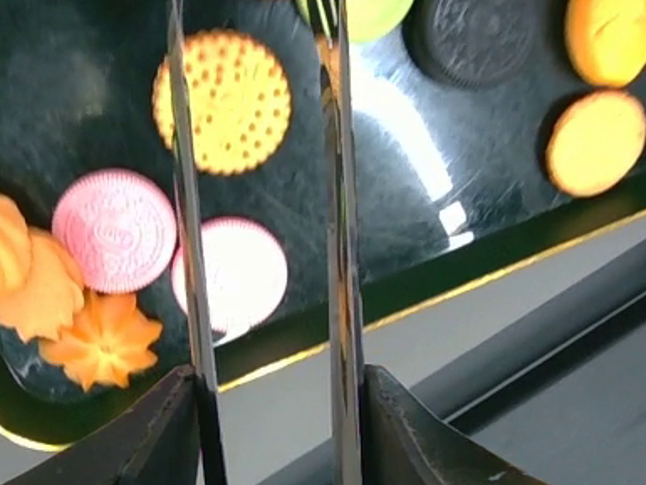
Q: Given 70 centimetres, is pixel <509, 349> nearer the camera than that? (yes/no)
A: yes
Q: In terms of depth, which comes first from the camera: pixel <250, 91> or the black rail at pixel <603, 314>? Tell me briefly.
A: Of pixel <250, 91> and the black rail at pixel <603, 314>, nearest the camera position is pixel <250, 91>.
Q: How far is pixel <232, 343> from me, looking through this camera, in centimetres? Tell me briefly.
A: The distance between the lens and pixel <232, 343> is 27 centimetres.
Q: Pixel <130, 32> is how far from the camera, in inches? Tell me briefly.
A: Relative to the camera, pixel <130, 32> sits at a depth of 9 inches.
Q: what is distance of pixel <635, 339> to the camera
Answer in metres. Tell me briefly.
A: The estimated depth of pixel <635, 339> from the camera is 0.33 metres.
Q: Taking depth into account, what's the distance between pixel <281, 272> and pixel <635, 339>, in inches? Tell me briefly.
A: Pixel <281, 272> and pixel <635, 339> sit about 7 inches from each other.
